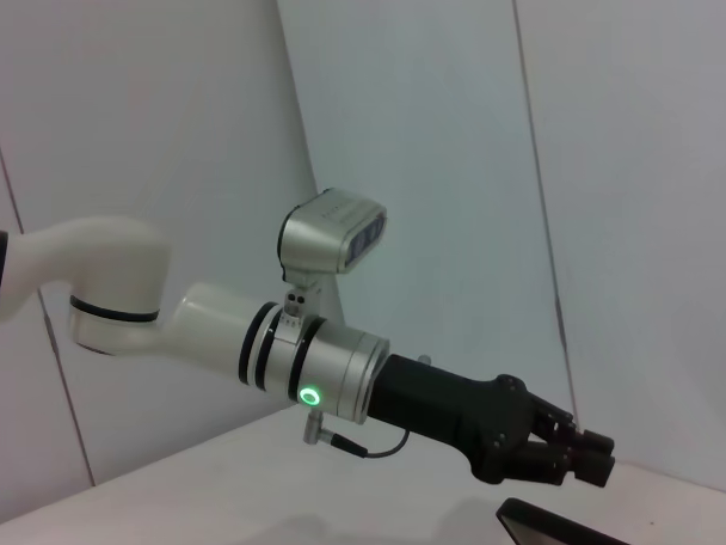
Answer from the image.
The spot at x=485, y=105 lies at roughly 72.6 cm from the camera.
The spot at x=610, y=114 lies at roughly 61.1 cm from the camera.
The spot at x=494, y=445 lies at roughly 43.8 cm from the camera.
